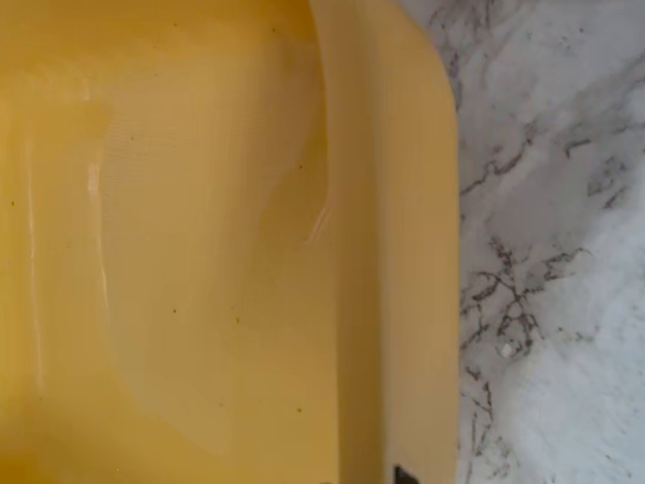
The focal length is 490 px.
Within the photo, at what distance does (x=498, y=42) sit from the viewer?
6.62 inches

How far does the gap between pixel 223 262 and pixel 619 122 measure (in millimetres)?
147

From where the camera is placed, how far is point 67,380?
27.2 centimetres

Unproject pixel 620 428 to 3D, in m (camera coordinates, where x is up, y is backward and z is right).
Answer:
(-0.054, -0.148, 0.094)

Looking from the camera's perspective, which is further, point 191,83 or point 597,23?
point 191,83

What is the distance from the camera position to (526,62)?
6.40 inches

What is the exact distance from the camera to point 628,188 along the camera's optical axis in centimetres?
14.6

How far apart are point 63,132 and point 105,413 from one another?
0.429 ft

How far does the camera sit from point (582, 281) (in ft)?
0.504

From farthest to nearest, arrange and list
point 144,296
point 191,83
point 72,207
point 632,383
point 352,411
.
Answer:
point 72,207 → point 144,296 → point 191,83 → point 632,383 → point 352,411

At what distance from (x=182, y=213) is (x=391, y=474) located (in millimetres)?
154

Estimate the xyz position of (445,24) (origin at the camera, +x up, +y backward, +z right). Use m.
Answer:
(0.076, -0.180, 0.046)

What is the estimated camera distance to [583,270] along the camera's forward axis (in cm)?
15.3

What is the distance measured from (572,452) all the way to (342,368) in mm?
120

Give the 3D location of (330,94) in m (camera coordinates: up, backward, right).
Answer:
(0.021, -0.077, 0.002)

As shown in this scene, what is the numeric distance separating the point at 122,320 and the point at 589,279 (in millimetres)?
201

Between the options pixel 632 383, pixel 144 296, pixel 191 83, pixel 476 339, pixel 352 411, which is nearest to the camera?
pixel 352 411

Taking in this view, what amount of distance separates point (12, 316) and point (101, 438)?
89 millimetres

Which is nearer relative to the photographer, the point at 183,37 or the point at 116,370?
the point at 183,37

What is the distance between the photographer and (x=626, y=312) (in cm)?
14.6

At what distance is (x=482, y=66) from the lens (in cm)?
17.2

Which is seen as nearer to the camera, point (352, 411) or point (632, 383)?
point (352, 411)

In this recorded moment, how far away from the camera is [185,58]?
192 mm
